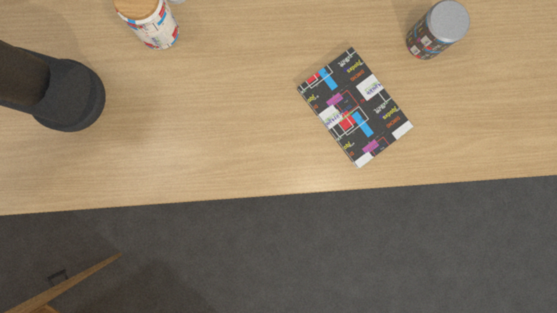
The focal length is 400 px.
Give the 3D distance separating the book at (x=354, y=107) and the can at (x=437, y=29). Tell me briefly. 7.5 inches or so.
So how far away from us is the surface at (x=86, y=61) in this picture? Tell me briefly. I'd estimate 29.9 inches.
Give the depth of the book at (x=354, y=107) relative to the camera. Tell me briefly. It's roughly 29.8 inches from the lens.
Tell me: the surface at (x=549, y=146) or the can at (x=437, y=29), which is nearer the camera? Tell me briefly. The can at (x=437, y=29), by the look of it.
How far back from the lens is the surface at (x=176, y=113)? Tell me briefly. The surface at (x=176, y=113) sits about 30.0 inches away.
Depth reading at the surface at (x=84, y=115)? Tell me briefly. Its depth is about 28.3 inches.
